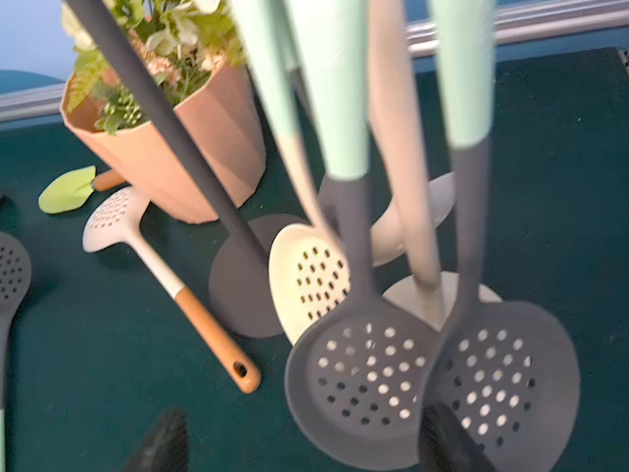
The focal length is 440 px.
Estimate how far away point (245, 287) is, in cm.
48.6
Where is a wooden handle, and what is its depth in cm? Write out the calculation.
Pixel: (238, 366)
Edges: (181, 289), (256, 388)
Apparent span = sqrt((256 - 181)^2 + (388 - 289)^2) = 124 px
True span ≈ 12.6 cm
Distance from the camera = focal length * true span / apparent span = 440 * 12.6 / 124 = 44.7 cm
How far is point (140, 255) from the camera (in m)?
0.512
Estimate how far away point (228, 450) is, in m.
0.400
